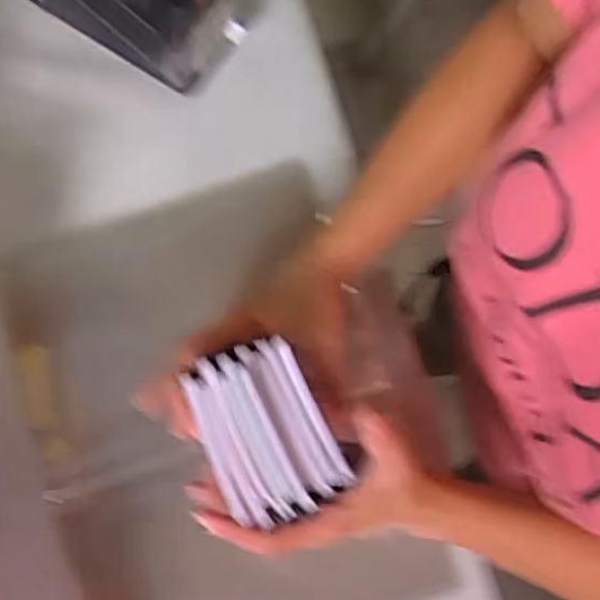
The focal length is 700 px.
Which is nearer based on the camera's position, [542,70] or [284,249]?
[542,70]

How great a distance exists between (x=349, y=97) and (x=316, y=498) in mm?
1185

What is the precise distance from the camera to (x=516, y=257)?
0.324 meters

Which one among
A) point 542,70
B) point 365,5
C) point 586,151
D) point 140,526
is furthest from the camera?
point 365,5

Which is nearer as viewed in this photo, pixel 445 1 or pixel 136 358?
pixel 136 358

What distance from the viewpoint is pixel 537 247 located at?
0.312 meters

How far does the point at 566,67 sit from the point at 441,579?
320 mm

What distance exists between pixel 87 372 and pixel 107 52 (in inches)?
9.97

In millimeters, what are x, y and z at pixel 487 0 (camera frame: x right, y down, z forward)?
(346, -559, 1427)

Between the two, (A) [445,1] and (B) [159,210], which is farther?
(A) [445,1]

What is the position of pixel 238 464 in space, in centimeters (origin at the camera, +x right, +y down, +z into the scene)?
(-3.3, 8.7, 35.8)

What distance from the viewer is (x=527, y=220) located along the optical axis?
12.31 inches

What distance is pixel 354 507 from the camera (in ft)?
1.292

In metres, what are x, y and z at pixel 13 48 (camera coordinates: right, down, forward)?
(-0.231, -0.201, 0.557)

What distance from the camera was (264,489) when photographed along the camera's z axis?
35.5 centimetres

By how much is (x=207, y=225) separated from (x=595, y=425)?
0.313 m

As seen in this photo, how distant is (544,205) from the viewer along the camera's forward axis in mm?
305

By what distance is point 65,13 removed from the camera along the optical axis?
1.803ft

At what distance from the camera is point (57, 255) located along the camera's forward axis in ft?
1.672

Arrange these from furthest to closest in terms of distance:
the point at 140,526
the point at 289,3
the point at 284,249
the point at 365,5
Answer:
the point at 365,5 → the point at 289,3 → the point at 284,249 → the point at 140,526

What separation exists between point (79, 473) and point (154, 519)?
0.209 ft

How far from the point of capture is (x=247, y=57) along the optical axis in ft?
1.839

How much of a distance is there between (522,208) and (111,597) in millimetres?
352
